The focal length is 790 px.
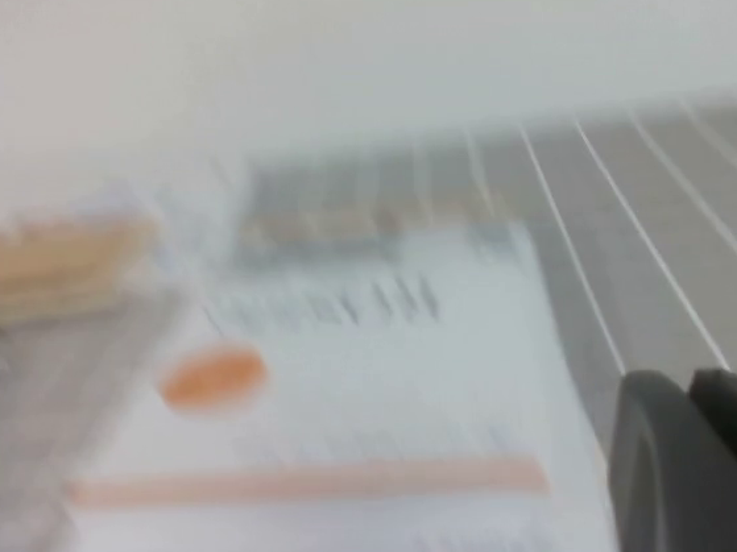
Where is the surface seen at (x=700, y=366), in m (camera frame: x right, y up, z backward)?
(0.167, -0.046, -0.402)

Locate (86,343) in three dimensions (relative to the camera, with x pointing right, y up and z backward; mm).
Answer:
(-188, -45, -535)

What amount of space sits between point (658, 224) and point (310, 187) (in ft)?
0.996

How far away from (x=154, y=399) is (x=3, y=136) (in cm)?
54.7

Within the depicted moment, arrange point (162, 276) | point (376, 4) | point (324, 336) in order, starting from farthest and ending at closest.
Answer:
point (376, 4) > point (162, 276) > point (324, 336)

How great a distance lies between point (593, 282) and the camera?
1.619ft

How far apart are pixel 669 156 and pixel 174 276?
399 mm

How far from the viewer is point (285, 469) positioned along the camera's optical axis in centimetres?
32.2

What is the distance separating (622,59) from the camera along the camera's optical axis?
2.426 feet

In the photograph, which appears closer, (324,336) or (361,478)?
(361,478)

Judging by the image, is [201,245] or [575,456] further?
[201,245]

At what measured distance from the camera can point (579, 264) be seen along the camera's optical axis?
51.7 cm

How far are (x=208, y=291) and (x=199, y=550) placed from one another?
0.196m

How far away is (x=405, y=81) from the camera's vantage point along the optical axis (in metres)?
0.762

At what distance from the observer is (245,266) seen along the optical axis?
50.5 cm

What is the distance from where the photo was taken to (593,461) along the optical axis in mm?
324

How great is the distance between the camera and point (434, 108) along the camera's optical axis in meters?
0.774

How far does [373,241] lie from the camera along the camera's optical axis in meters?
0.508

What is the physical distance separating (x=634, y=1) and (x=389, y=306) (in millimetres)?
448

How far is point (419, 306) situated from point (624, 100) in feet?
1.425

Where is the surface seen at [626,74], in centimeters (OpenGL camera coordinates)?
(24.0, 18.8, -74.6)

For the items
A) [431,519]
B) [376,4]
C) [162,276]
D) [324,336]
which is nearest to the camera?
[431,519]

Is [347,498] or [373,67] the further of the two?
[373,67]
